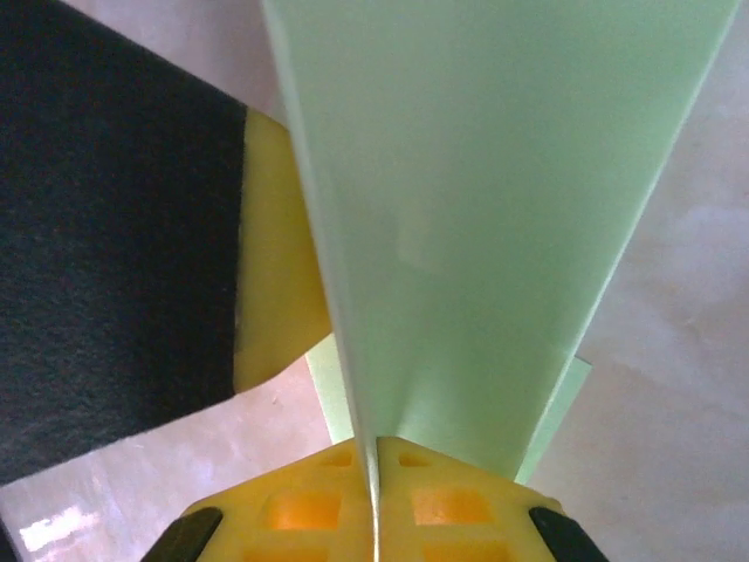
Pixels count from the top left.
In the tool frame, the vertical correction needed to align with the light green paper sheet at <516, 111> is 2.6 inches up.
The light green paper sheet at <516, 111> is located 2.8 inches from the end effector's fingertips.
